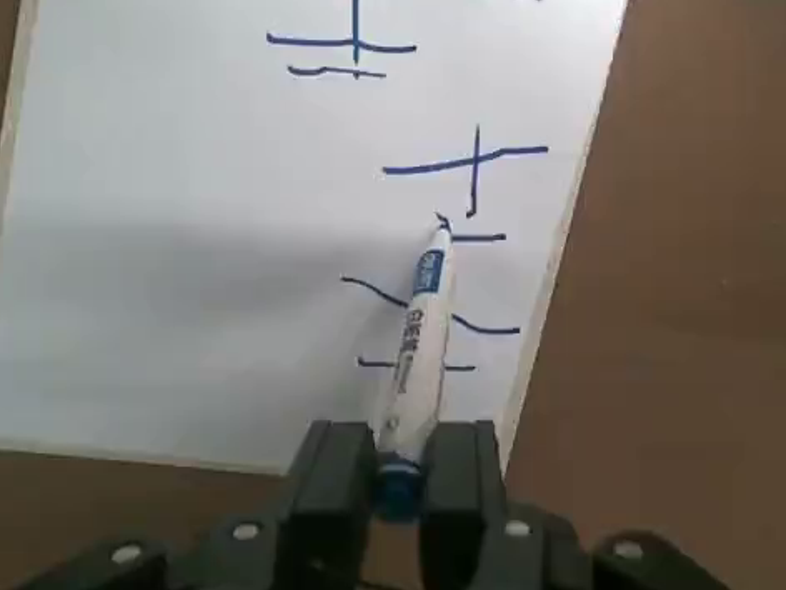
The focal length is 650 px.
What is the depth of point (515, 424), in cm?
29.6
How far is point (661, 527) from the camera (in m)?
0.329
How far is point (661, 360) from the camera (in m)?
0.310
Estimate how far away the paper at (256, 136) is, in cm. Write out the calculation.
True size ~ 21.8 cm
Edges: (9, 100), (574, 184)
Apparent size = sqrt((574 - 9)**2 + (184 - 100)**2) = 571 px
Distance = focal length * true size / apparent size = 650 * 21.8 / 571 = 24.8 cm
